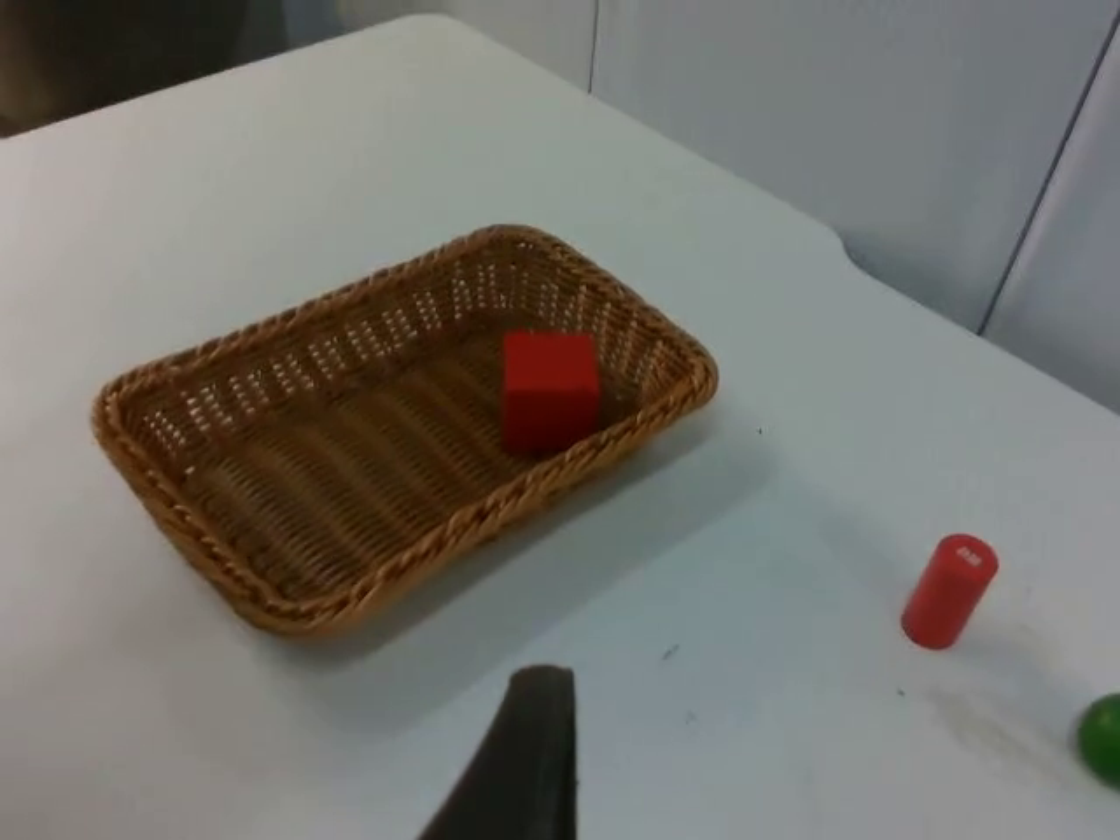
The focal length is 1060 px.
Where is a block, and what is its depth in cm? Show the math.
Position in the image: (550, 389)
Endpoints: (504, 392), (599, 392)
Span in the image = 599 − 504 = 95 px
True span ≈ 5.0 cm
Distance = focal length × true span ÷ span in the image = 1060 × 5.0 ÷ 95 = 55.8 cm
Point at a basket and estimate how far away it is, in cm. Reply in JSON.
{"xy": [317, 455], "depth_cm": 58.5}
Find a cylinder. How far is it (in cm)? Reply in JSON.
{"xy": [963, 567], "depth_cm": 50.1}
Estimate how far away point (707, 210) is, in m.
0.811
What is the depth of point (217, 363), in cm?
56.4
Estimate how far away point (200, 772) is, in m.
0.466
